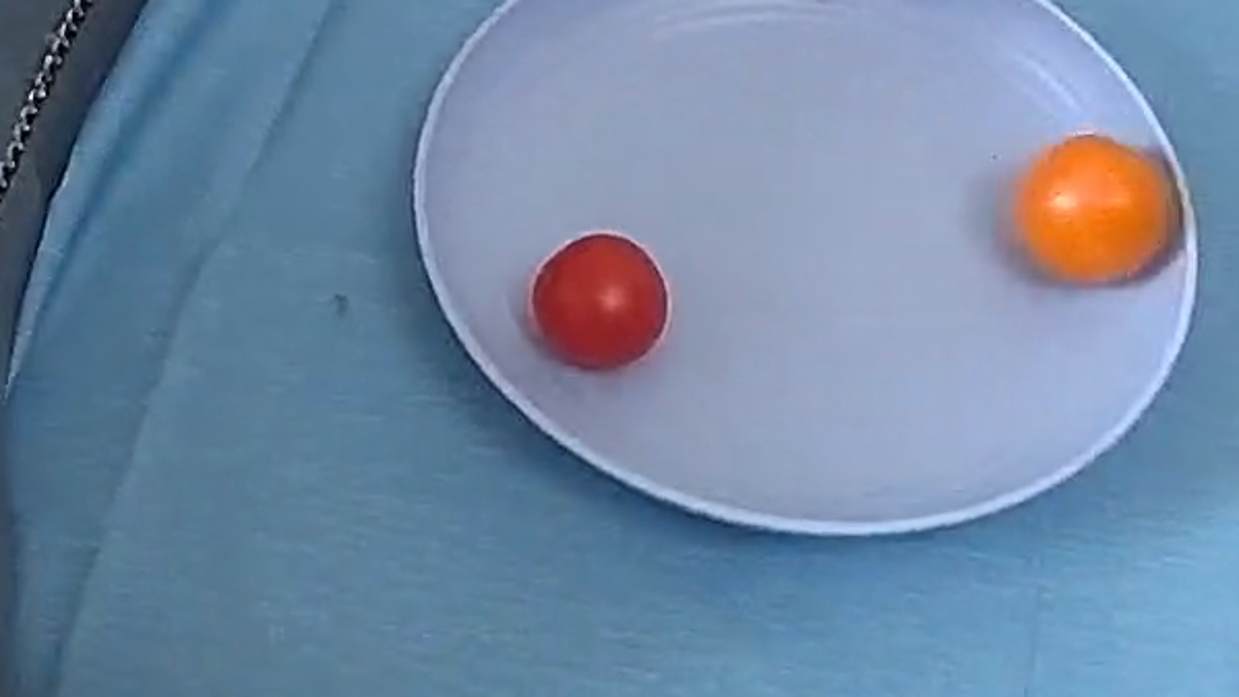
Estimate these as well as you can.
[INFO] pale blue plate (x, y): (x=807, y=462)
[INFO] orange fruit (x, y): (x=1097, y=207)
[INFO] true width of the small red fruit at (x=600, y=300): 3 cm
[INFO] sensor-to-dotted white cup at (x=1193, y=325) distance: can't see any dotted white cup
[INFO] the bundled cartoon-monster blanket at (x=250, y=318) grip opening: not in frame
